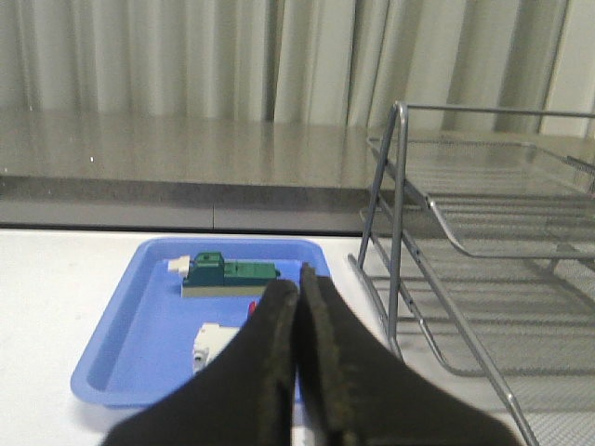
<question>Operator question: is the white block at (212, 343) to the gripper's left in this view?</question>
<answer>yes</answer>
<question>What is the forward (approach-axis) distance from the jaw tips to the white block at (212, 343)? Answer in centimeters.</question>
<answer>26.9</answer>
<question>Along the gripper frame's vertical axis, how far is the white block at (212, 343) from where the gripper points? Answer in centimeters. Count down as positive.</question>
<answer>20.7</answer>
